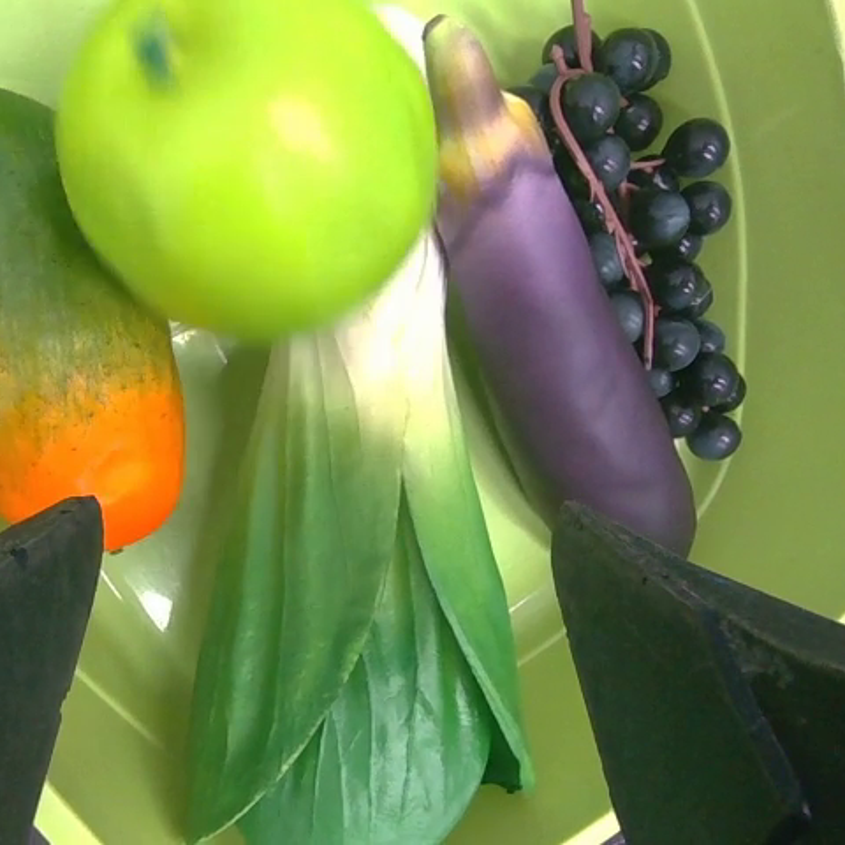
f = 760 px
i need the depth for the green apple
5.7 in.
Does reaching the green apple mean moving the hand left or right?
Left.
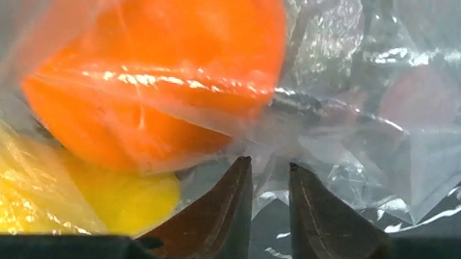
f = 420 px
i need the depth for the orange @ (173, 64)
5.0 in.
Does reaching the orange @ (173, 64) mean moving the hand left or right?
Left.
